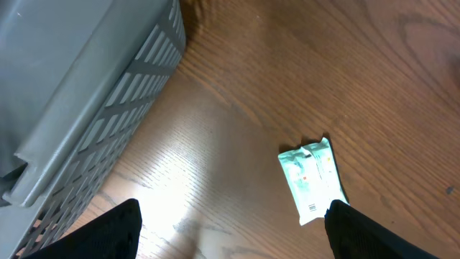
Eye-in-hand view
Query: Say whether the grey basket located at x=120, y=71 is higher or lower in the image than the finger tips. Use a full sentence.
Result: The grey basket located at x=120, y=71 is higher in the image.
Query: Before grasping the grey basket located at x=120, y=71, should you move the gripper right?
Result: No.
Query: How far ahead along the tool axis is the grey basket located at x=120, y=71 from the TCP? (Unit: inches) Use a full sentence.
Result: Depth-wise, along the approach, the grey basket located at x=120, y=71 lies in front of the fingers by 1.9 inches.
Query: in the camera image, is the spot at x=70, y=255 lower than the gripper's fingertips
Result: Yes.
